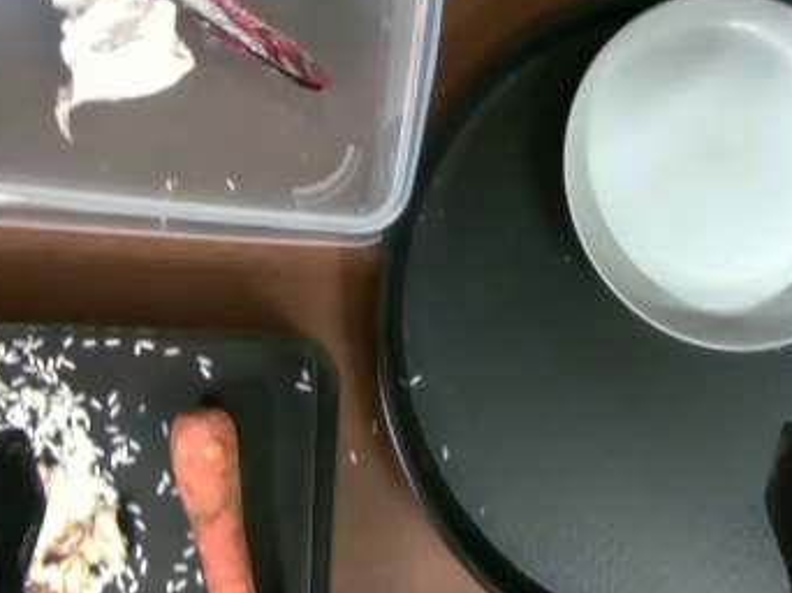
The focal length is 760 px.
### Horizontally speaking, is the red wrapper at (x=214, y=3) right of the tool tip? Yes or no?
no

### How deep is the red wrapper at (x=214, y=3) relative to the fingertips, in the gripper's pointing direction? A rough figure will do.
roughly 0.28m

